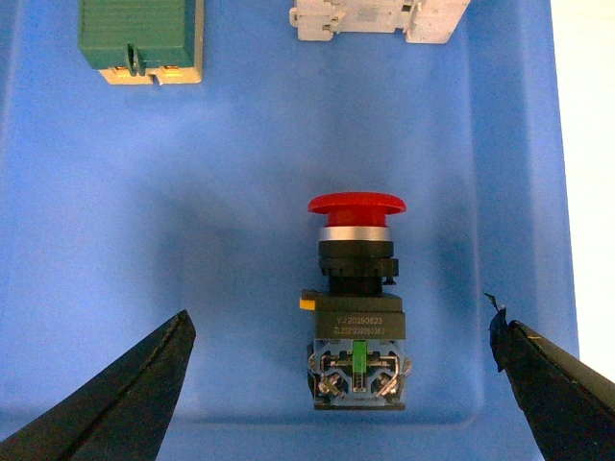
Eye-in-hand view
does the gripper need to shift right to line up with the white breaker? yes
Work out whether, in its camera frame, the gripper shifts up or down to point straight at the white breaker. up
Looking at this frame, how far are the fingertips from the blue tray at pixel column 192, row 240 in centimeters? 9.3
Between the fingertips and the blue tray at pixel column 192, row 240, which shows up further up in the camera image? the blue tray at pixel column 192, row 240
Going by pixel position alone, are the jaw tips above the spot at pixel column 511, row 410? yes
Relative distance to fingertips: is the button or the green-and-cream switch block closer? button
